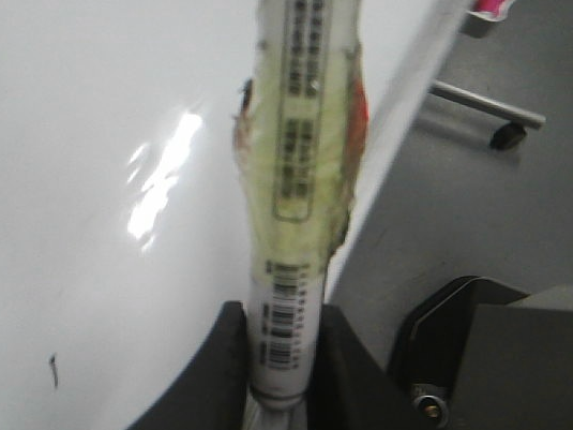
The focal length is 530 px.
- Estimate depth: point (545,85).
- approx. 130.3 cm
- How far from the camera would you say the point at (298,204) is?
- approx. 8.4 cm
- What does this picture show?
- A blurry close-up of a long pale yellow and white object with dark markings, in front of a shiny white surface and a grey floor.
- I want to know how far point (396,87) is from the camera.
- approx. 24.3 cm
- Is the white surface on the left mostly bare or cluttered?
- It is mostly bare.
